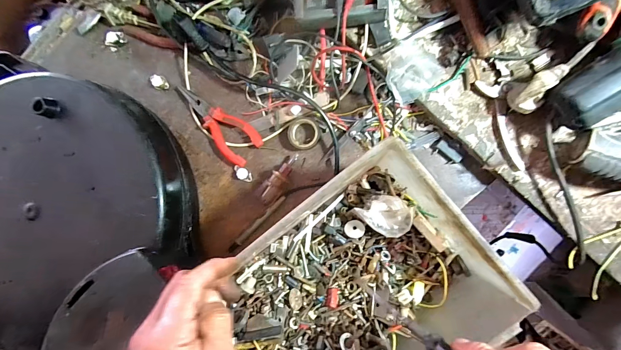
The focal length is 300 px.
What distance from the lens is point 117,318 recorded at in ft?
1.046

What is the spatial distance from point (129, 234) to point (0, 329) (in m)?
0.203

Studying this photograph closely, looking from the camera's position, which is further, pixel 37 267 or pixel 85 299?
pixel 37 267

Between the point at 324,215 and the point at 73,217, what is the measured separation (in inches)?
11.82

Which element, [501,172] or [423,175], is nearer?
[423,175]

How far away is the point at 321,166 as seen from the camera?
0.425 meters

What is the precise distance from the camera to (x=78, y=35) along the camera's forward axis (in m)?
0.469

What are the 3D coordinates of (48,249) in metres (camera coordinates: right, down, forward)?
(-0.315, 0.090, 0.361)

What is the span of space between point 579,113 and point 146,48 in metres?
0.554

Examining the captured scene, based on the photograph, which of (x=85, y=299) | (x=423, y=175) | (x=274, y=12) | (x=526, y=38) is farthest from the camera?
(x=274, y=12)

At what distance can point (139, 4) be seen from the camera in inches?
17.93

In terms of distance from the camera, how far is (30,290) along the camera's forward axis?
0.362 metres

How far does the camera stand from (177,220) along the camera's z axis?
36.6 cm

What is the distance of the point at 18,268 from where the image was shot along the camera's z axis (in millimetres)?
365

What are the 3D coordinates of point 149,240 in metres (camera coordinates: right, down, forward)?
(-0.183, 0.074, 0.341)

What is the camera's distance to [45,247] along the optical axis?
0.361 metres

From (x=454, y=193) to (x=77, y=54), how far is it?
59.8 cm

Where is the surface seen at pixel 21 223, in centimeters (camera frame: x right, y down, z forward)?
(-34.8, 5.8, 36.2)

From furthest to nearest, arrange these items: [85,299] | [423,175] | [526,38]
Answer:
[526,38], [85,299], [423,175]

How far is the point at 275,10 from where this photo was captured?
426 millimetres

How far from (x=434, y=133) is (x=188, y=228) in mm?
344

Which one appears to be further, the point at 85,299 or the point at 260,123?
the point at 260,123

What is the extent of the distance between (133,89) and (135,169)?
7.26 inches
